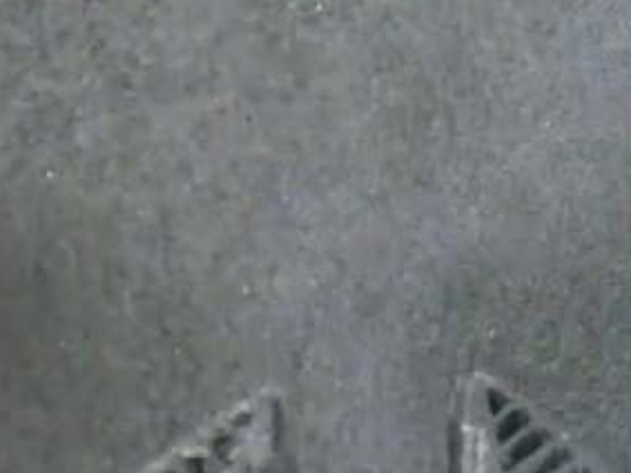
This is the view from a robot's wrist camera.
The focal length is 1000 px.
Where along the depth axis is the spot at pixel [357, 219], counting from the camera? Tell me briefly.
Looking through the camera, the spot at pixel [357, 219] is about 0.162 m away.

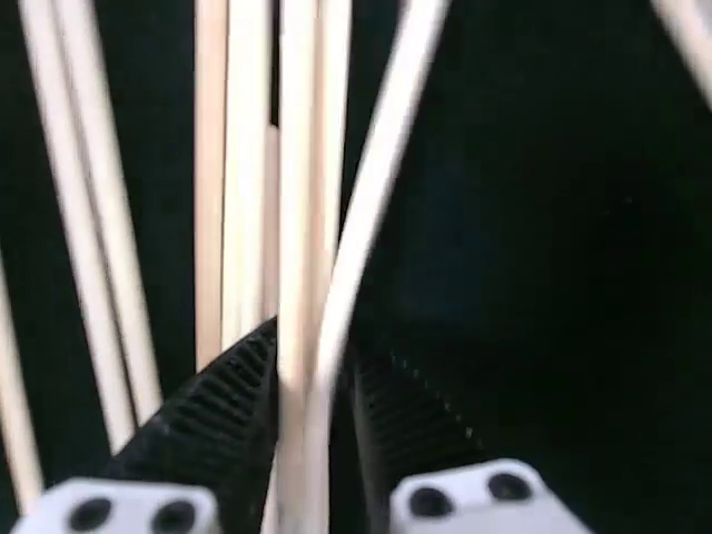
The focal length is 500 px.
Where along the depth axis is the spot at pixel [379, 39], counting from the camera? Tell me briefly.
Looking through the camera, the spot at pixel [379, 39] is about 0.103 m away.

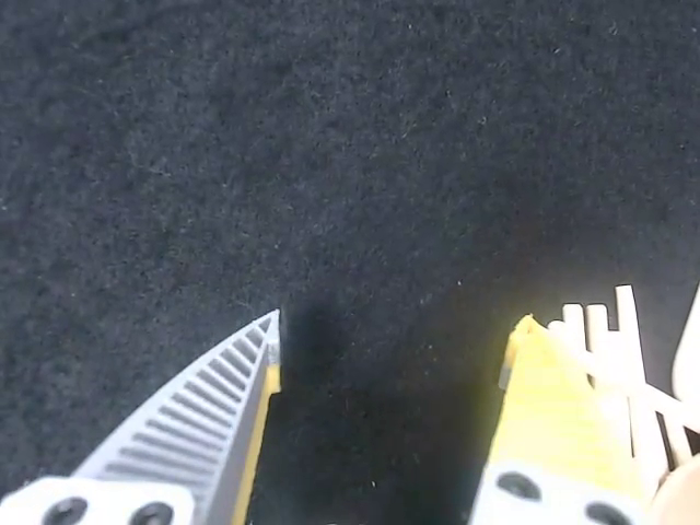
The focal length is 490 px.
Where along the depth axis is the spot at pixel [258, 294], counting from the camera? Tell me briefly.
Looking through the camera, the spot at pixel [258, 294] is about 0.144 m away.

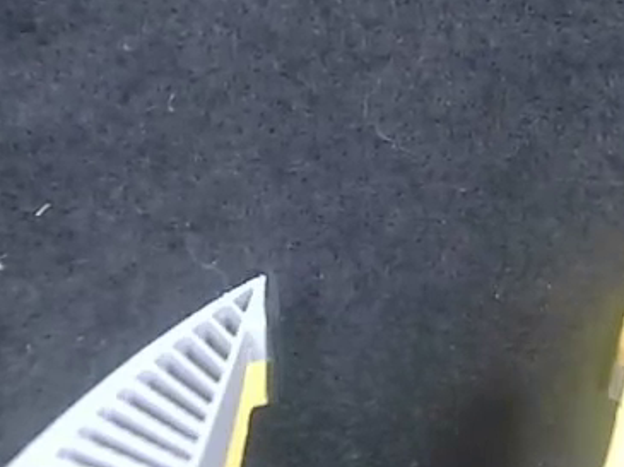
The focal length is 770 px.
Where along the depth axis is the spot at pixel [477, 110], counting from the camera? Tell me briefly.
Looking through the camera, the spot at pixel [477, 110] is about 0.157 m away.

